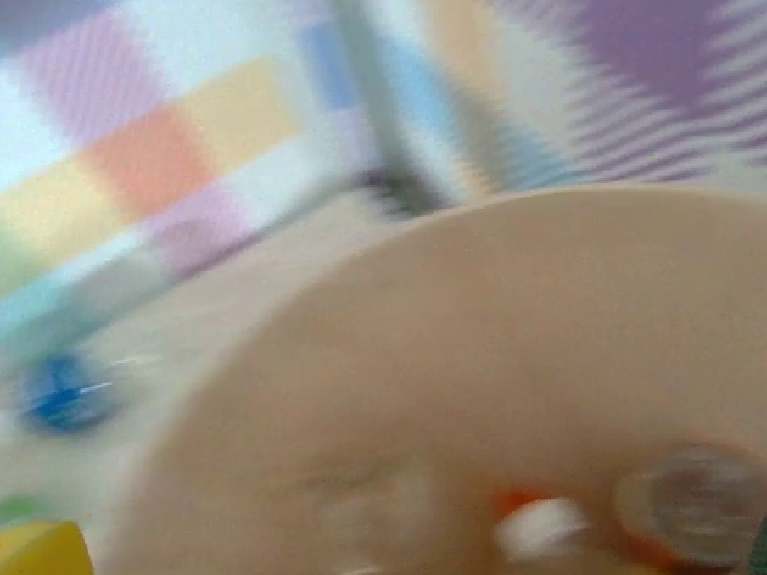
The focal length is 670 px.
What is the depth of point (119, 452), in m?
0.56
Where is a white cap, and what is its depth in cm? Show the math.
Pixel: (543, 523)
Endpoints: (526, 503), (552, 547)
Apparent size = sqrt((552 - 526)^2 + (547 - 503)^2) = 51 px
Actual size: about 2.2 cm
Distance = focal length * actual size / apparent size = 670 * 2.2 / 51 = 28.9 cm
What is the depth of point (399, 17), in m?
0.52
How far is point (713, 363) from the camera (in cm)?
24.3
